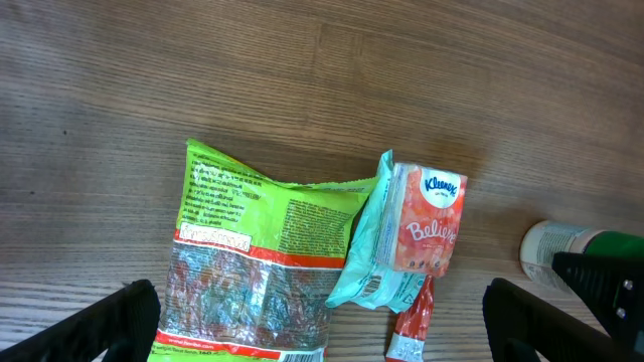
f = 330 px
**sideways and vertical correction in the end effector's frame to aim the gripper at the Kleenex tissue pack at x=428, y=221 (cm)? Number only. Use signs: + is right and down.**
7.1, 4.8

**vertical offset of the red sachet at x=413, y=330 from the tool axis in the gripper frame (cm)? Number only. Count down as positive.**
17.0

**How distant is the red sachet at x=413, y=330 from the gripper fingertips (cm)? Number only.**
22.6

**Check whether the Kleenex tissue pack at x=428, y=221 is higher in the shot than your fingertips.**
yes

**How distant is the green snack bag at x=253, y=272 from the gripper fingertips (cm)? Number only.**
14.9

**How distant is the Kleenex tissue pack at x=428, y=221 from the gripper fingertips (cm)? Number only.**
14.2

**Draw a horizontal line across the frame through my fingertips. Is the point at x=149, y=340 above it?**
no

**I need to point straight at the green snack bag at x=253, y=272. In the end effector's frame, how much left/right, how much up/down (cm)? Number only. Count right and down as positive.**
-4.9, 8.8

